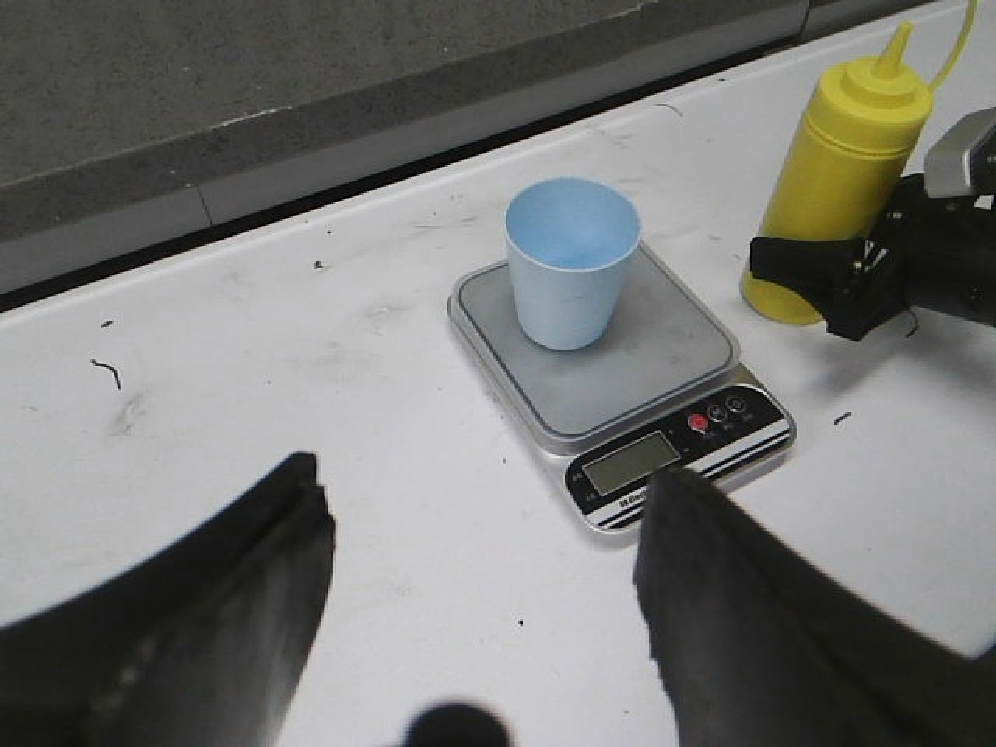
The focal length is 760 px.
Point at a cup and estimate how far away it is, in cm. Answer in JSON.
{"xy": [571, 229], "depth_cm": 45.2}
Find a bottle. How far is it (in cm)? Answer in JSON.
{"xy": [869, 108], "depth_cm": 40.6}
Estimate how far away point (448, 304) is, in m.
0.503
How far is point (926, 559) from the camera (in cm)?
41.9
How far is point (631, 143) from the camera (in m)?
0.659
